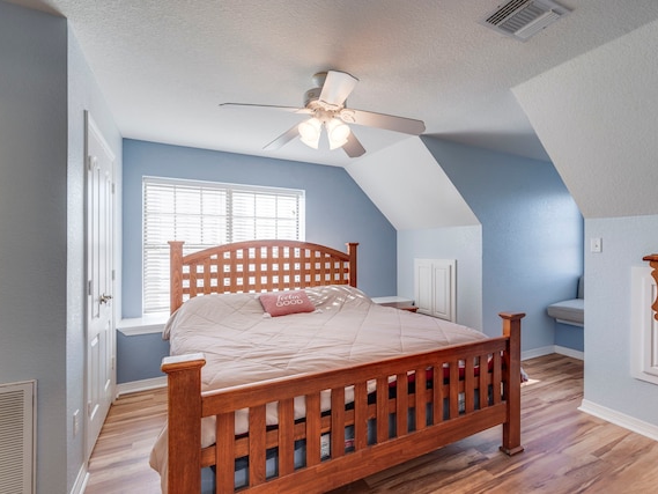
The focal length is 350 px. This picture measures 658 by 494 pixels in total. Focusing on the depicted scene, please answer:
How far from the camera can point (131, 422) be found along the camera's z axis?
2.64 meters

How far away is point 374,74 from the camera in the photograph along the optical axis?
213 cm

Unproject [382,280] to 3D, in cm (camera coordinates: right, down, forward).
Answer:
(73, 46, 469)

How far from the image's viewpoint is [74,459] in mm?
1792

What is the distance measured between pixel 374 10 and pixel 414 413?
1999 millimetres

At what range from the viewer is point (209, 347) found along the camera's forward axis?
2.09m

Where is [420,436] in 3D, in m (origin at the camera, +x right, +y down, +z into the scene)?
(0.48, 0.99, 1.79)

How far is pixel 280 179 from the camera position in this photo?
4.11m

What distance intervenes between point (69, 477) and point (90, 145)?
173 cm

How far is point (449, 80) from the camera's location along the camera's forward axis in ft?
7.12

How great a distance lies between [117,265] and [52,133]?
5.86 feet

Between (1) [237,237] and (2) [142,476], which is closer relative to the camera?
(2) [142,476]

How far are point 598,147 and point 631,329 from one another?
1339 mm

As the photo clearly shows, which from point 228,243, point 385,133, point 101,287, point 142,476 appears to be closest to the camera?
point 142,476

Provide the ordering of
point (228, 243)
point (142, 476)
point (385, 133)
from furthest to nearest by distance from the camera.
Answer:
point (228, 243) > point (385, 133) > point (142, 476)

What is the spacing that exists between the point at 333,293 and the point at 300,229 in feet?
3.66

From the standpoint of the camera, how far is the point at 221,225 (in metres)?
3.88

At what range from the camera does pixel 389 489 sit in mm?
1835

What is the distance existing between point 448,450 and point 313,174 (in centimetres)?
318

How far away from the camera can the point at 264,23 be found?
1.66 meters

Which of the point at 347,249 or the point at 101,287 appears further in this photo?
the point at 347,249

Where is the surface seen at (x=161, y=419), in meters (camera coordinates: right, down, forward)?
(-1.26, 1.30, 2.68)
